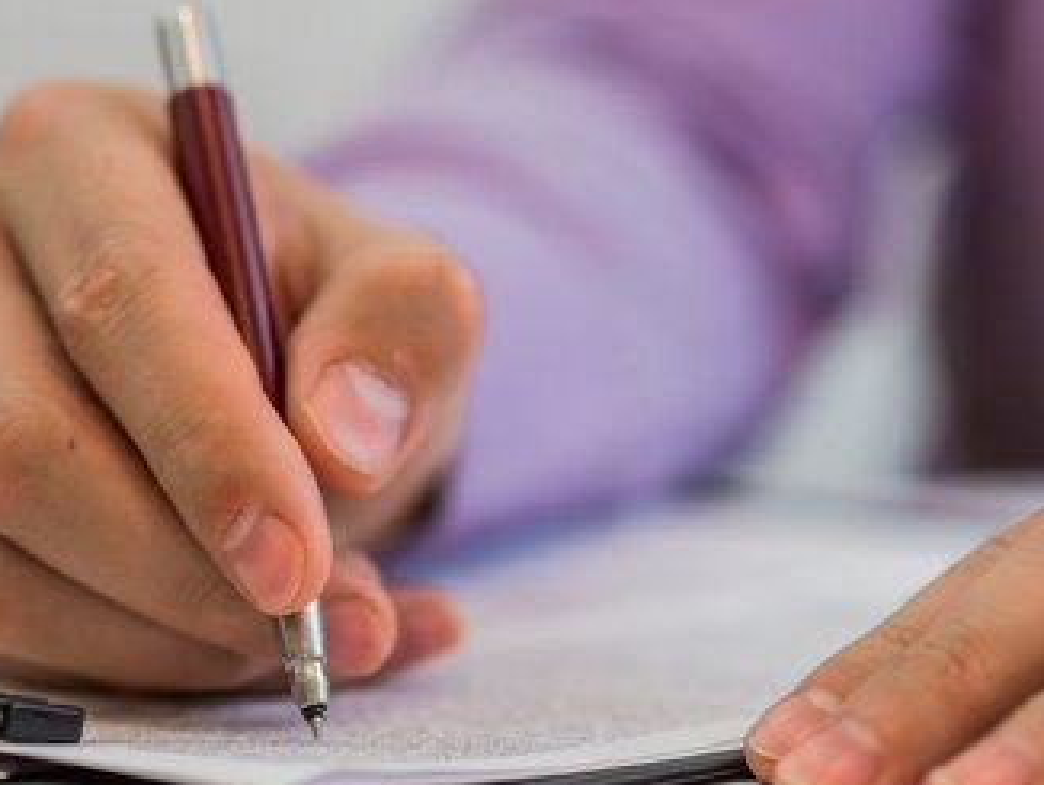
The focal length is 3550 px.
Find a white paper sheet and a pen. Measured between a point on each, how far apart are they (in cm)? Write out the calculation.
White paper sheet: at (558, 664), depth ≈ 58.2 cm
Pen: at (235, 267), depth ≈ 56.0 cm
Gap across the image ≈ 8.2 cm
Depth gap = 58.2 - 56.0 = 2.2 cm
Straight-line distance = sqrt(gap across the image^2 + depth gap^2) = sqrt(8.2^2 + 2.2^2) = 8.5 cm
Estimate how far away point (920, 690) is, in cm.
46.7
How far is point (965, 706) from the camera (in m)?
0.47
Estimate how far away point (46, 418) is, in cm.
54.4
